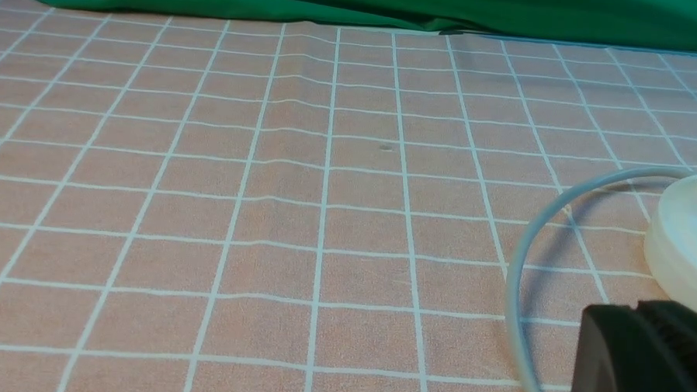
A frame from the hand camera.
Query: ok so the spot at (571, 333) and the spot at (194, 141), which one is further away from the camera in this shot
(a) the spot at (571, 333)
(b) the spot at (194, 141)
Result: b
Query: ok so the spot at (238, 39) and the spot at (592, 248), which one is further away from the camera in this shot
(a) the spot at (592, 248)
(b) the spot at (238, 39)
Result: b
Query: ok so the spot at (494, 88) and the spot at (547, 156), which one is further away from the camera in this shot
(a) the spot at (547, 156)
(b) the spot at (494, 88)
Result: b
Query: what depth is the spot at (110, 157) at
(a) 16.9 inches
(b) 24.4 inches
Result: a
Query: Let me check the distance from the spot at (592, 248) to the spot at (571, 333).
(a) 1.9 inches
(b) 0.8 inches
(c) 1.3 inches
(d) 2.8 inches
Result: d
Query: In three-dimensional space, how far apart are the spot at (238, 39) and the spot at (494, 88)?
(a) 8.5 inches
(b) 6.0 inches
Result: a
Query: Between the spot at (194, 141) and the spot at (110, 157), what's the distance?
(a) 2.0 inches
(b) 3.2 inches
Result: a
